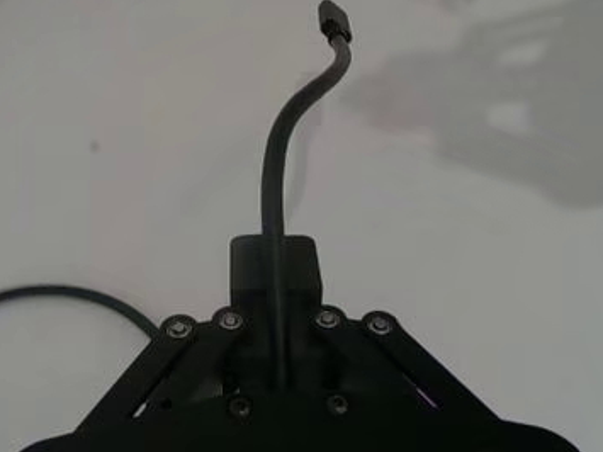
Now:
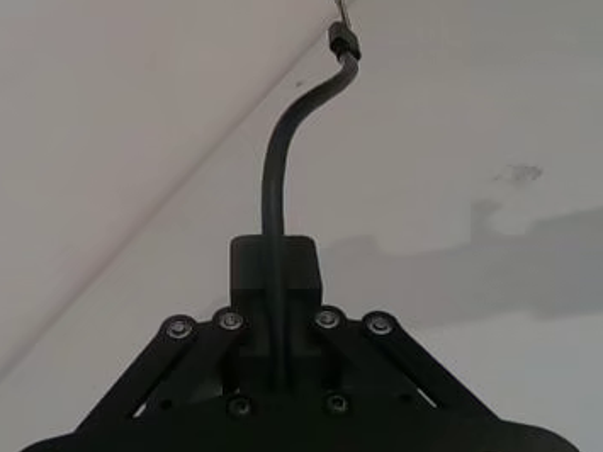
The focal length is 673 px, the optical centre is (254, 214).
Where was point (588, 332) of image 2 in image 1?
[505, 221]
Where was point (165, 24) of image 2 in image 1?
out of view
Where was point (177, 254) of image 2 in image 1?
[29, 57]
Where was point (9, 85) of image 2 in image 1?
out of view
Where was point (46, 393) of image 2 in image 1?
out of view
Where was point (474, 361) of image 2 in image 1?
[368, 243]
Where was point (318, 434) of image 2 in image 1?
on the gripper
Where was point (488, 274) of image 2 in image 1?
[396, 128]
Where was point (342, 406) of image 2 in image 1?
on the gripper
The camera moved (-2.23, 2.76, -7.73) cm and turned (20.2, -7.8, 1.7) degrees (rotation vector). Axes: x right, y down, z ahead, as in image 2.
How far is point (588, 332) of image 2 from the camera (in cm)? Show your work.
Match in image 1: (505, 221)
Lens distortion: small
Corrected for the turn = (505, 221) rotated by (-20.2, 7.8, -1.7) degrees = (643, 469)
Shift in y = 469 - 332 = 137 px
Pixels from centre = 469 - 214 = 255 px
Depth = (focal length * move down - pixels from centre * move ahead) / shift = (673 * 2.76 - 255 * (-7.73)) / 137 = (1857.48 - (-1971.15)) / 137 = 3828.63 / 137 = 27.9 cm
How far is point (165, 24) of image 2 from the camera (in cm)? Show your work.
Match in image 1: out of view, so can't triangulate
Depth by eye ~ 59.5 cm
